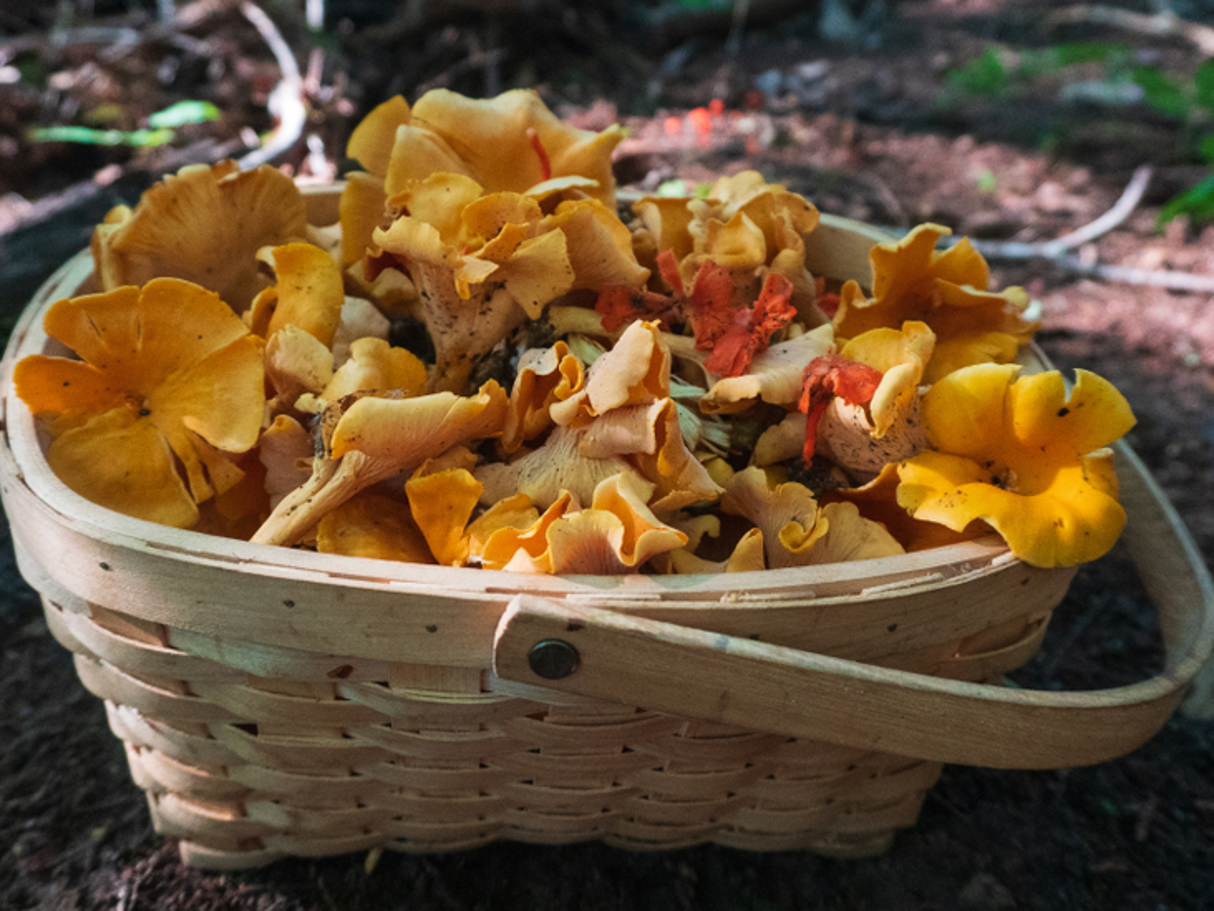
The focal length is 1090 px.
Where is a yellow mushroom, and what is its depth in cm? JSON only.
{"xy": [1022, 462], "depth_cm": 34.3}
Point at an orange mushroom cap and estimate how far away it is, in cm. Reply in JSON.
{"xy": [145, 395], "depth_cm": 37.4}
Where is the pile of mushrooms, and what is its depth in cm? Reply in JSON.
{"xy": [554, 365], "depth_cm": 34.0}
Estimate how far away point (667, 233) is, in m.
0.424
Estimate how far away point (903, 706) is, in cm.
30.2
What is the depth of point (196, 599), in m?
0.300
